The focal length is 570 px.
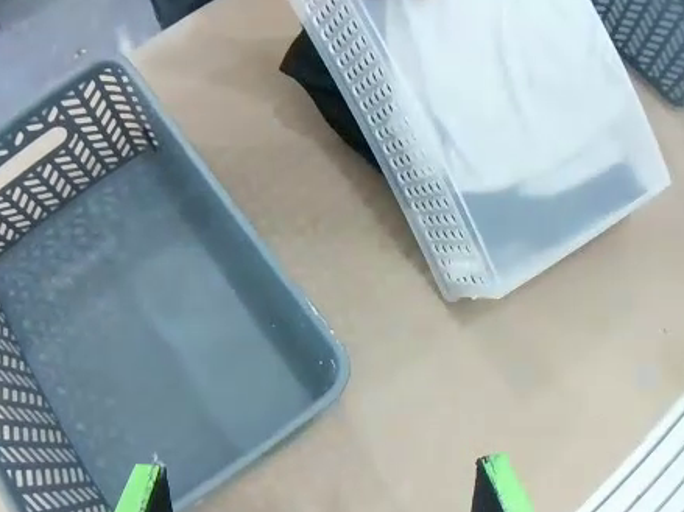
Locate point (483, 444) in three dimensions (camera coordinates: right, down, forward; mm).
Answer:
(111, 143, 408)

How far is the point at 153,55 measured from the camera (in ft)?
1.753

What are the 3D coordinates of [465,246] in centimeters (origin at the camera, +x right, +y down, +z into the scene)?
(8.5, -0.7, 38.1)

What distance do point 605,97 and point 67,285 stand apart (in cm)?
46.7

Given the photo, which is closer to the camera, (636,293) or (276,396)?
(276,396)

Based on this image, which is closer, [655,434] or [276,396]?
[276,396]

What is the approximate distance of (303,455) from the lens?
40.6 cm

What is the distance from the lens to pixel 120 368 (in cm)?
42.4

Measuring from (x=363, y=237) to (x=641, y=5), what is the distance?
36.4 centimetres

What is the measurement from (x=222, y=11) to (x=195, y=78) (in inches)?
3.65

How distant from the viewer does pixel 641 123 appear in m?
0.398

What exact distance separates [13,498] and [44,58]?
179.5 centimetres

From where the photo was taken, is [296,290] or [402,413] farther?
[402,413]

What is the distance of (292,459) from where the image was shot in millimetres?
405

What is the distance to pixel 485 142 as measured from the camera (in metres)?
0.381

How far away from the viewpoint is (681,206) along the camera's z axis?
47.6cm

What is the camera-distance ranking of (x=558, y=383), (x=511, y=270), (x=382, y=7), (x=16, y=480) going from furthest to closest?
(x=558, y=383) > (x=511, y=270) > (x=382, y=7) > (x=16, y=480)

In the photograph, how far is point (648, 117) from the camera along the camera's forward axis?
1.672 ft

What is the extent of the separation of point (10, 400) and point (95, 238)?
164 millimetres

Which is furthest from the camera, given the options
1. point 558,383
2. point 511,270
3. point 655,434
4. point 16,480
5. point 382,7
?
point 655,434

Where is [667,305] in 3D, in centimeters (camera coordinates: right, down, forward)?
(29.1, 4.0, 44.4)

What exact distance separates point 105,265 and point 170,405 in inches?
5.31

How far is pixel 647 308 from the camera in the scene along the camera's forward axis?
1.454ft
